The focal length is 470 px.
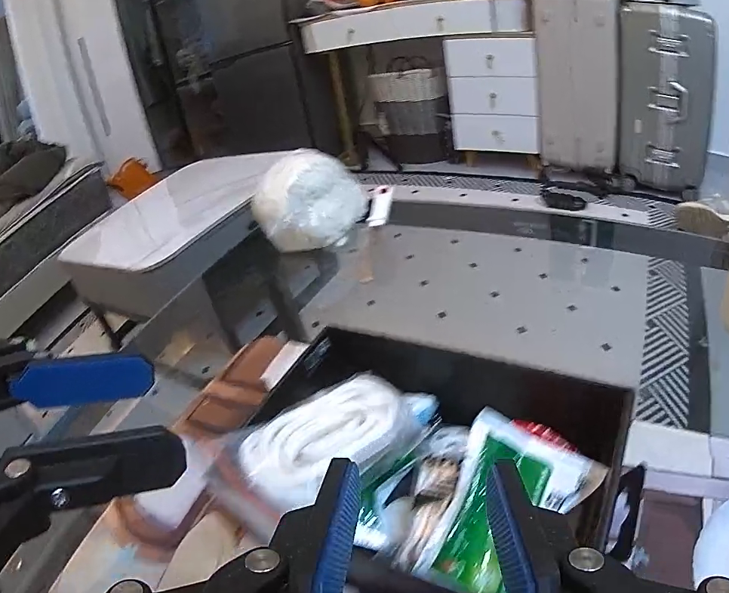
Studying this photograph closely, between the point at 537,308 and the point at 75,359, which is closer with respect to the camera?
the point at 75,359

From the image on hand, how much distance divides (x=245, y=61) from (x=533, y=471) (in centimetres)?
224.6

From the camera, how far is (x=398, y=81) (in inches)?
70.46

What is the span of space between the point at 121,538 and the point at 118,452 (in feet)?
0.703

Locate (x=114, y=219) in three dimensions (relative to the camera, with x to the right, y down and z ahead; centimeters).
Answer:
(-73.1, -24.3, 120.1)

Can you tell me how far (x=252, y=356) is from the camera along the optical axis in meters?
0.383

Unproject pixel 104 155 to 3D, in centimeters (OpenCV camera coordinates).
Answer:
(-199.0, -112.2, 302.0)

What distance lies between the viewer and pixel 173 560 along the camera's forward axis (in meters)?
0.236

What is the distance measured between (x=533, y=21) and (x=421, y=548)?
168.1 cm

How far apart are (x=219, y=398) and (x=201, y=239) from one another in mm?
627

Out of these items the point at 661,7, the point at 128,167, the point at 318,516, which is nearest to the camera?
the point at 318,516

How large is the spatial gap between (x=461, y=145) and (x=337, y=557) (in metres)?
1.883

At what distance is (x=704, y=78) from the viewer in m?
1.100

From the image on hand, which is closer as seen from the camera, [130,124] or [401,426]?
[401,426]

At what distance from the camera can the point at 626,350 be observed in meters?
0.308

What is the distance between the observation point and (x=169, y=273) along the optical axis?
2.820 ft

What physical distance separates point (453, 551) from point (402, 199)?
0.493 metres

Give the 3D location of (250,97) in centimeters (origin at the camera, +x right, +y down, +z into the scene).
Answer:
(-57.0, -97.8, 207.4)

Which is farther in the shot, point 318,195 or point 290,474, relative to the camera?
point 318,195

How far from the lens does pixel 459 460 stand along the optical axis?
0.727ft

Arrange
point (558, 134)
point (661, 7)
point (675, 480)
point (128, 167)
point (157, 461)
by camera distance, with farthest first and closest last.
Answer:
point (128, 167) → point (558, 134) → point (661, 7) → point (675, 480) → point (157, 461)

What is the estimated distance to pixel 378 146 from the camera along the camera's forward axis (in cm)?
216.4

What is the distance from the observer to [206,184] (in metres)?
1.192
